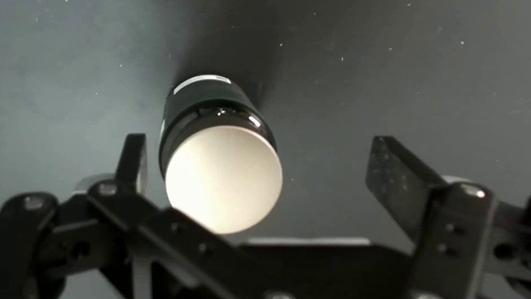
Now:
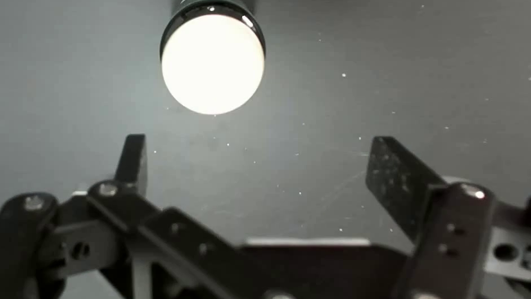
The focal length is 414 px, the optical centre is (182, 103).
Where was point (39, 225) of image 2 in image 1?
on the gripper
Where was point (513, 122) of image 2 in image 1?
out of view
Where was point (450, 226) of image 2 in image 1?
on the gripper
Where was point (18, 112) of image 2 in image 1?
out of view
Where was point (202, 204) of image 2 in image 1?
out of view
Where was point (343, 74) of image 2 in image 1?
out of view
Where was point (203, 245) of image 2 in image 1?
on the gripper
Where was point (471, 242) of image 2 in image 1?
on the gripper
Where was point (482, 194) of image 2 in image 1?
on the gripper
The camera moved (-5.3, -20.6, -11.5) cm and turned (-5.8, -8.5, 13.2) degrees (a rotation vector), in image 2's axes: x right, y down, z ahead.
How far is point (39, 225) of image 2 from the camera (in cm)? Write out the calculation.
Same point in image 1: it moves with the camera, so can't triangulate
Estimated depth ≈ 9.9 cm
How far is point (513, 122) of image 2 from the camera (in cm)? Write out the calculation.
Same point in image 1: out of view, so can't triangulate
Estimated depth ≈ 34.0 cm
